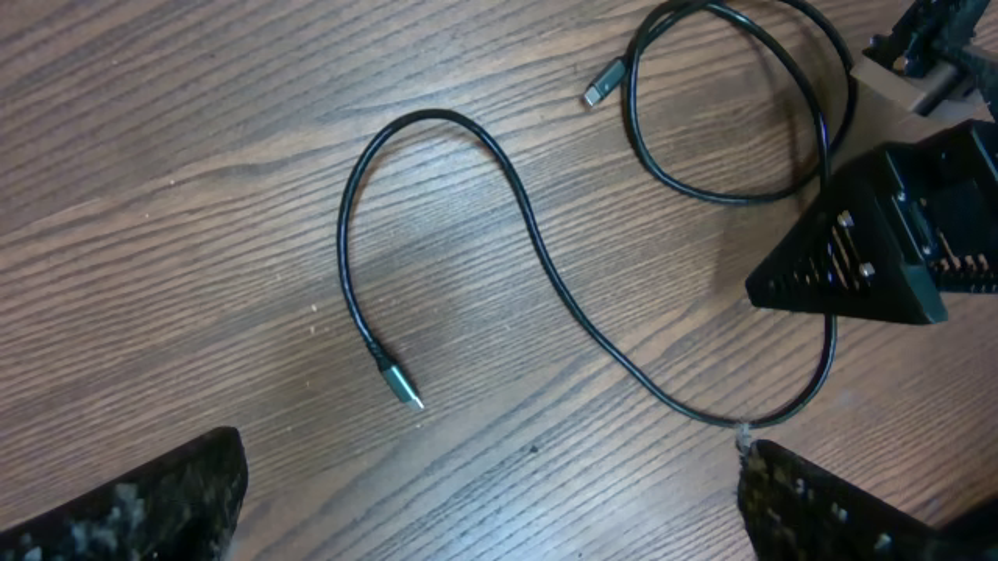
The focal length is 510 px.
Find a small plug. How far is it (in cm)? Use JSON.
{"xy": [608, 80], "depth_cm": 26.5}
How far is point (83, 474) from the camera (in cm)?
24.0
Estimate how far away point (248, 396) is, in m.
0.250
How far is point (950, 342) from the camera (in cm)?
31.5
